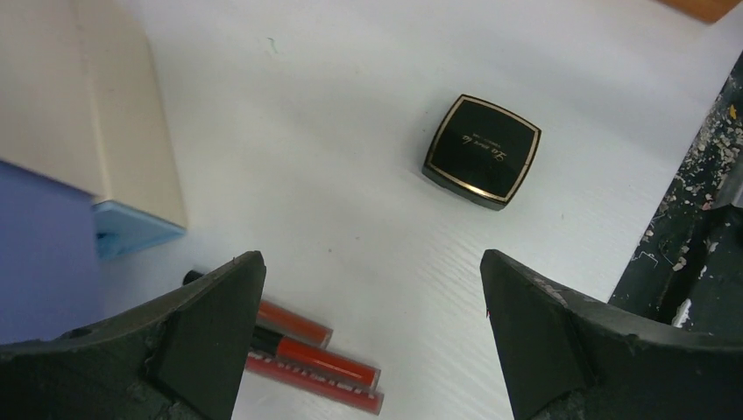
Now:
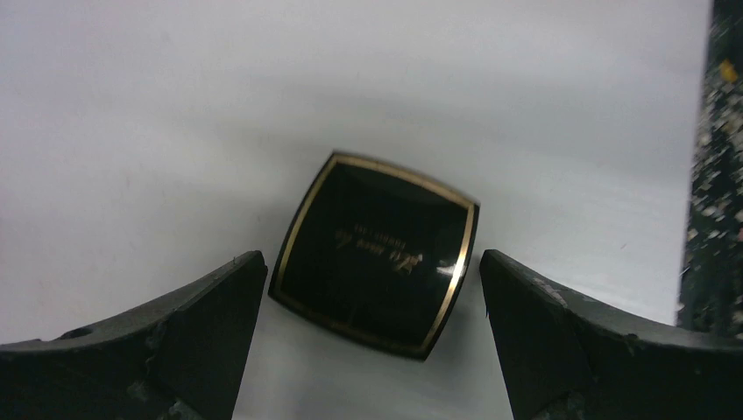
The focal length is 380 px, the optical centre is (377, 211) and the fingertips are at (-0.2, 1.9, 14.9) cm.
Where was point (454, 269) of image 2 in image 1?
[525, 161]
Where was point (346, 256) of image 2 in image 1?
[468, 148]
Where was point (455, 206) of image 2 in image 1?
[528, 129]
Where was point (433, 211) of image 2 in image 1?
[516, 130]
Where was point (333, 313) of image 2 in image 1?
[459, 176]
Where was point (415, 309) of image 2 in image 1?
[503, 179]
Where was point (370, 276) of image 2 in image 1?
[479, 157]
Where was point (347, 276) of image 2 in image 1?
[467, 156]
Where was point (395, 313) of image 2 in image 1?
[490, 178]
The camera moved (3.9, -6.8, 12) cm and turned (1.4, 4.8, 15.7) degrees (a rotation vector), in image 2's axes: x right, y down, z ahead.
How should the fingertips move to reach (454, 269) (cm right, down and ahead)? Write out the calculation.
Same point in image 1: (525, 161)
Lens distortion: small
With the camera's turn undone = (525, 161) rotated by (-1.4, -4.8, -15.7) degrees = (472, 139)
Parallax in y = 139 - 269 = -130 px
Pixels from centre = 139 - 211 = -72 px
Depth = (focal length * move down - pixels from centre * move ahead) / parallax = (380 * (-6.8) - (-72) * 12) / (-130) = (-2584 - (-864)) / (-130) = -1720 / (-130) = 13.2 cm
Right of the camera = (x - centre x) * depth / focal length = (454 - 377) * 13.2 / 380 = 2.7 cm
Down from the camera = (y - centre y) * depth / focal length = (269 - 211) * 13.2 / 380 = 2.0 cm
Offset = (right, down, depth) - fingertips = (2.7, 2.0, 13.2) - (-0.2, 1.9, 14.9) = (2.9, 0.1, -1.7) cm
Would closing now pinch that exact spot? maybe
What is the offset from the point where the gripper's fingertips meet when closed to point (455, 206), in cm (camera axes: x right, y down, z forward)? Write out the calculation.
Same point in image 1: (528, 129)
Lens distortion: small
With the camera's turn undone = (528, 129) rotated by (-1.4, -4.8, -15.7) degrees = (467, 108)
Parallax in y = 108 - 206 = -98 px
Pixels from centre = 108 - 211 = -103 px
Depth = (focal length * move down - pixels from centre * move ahead) / parallax = (380 * (-6.8) - (-103) * 12) / (-98) = (-2584 - (-1236)) / (-98) = -1348 / (-98) = 13.8 cm
Right of the camera = (x - centre x) * depth / focal length = (455 - 377) * 13.8 / 380 = 2.8 cm
Down from the camera = (y - centre y) * depth / focal length = (206 - 211) * 13.8 / 380 = -0.2 cm
Offset = (right, down, depth) - fingertips = (2.8, -0.2, 13.8) - (-0.2, 1.9, 14.9) = (3.0, -2.1, -1.1) cm
Would closing now pinch that exact spot? no
